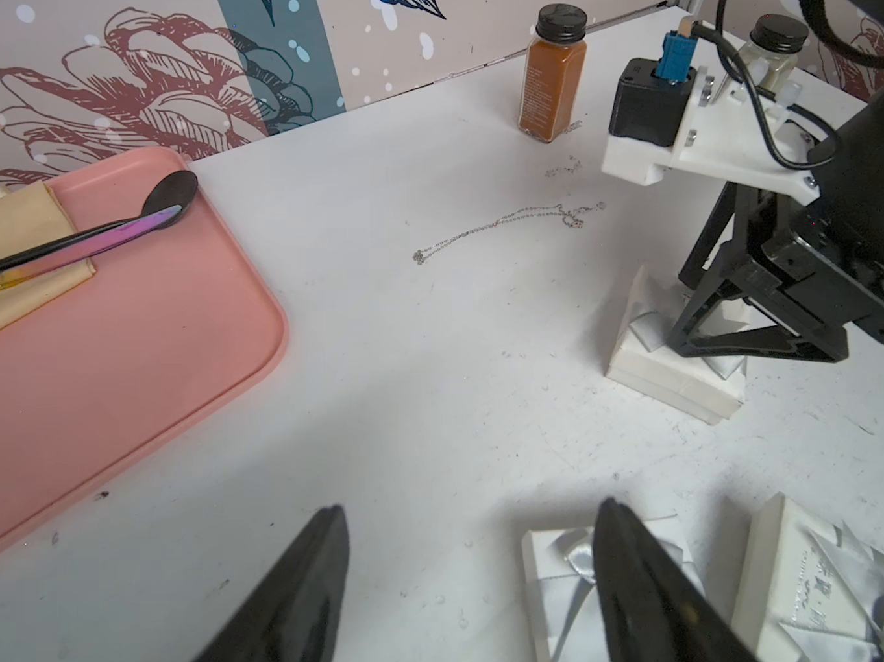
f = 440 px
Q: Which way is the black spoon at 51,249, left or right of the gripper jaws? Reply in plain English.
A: That's left.
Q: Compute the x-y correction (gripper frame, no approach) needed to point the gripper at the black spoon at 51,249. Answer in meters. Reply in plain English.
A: You'd move 0.310 m left and 0.042 m down.
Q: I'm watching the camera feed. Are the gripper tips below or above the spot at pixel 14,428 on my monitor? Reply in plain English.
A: The gripper tips appear below the spot at pixel 14,428 in the photo.
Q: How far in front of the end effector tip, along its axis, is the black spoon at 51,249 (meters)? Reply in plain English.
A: That'd be 0.236 m.
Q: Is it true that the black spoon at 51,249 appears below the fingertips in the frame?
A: No.
